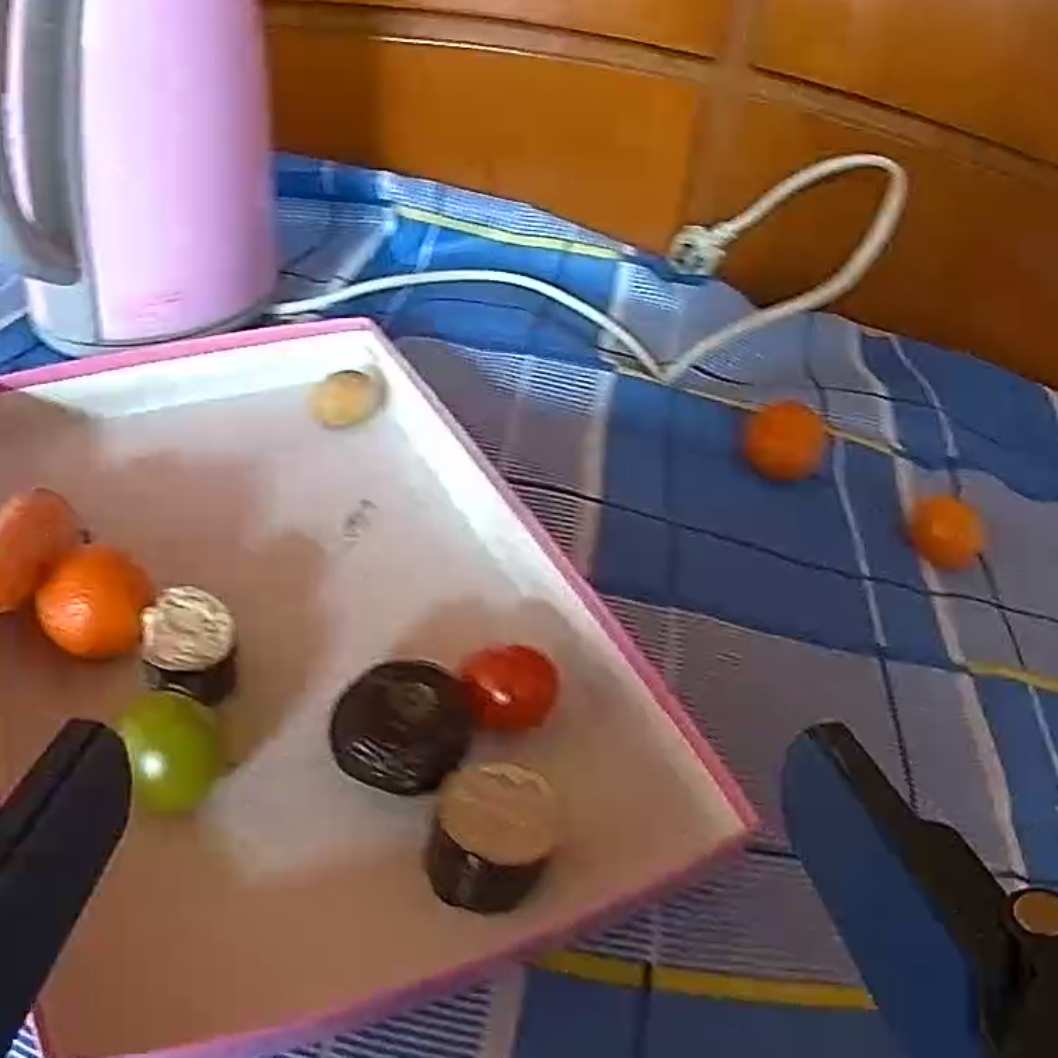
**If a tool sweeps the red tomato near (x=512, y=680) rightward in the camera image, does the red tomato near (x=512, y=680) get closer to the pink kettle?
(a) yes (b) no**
b

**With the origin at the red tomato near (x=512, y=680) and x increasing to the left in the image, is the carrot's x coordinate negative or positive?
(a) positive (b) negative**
a

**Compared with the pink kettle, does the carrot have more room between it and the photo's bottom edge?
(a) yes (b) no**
b

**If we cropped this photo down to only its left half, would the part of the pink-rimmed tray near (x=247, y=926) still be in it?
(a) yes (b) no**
a

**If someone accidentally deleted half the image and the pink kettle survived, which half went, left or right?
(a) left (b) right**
b

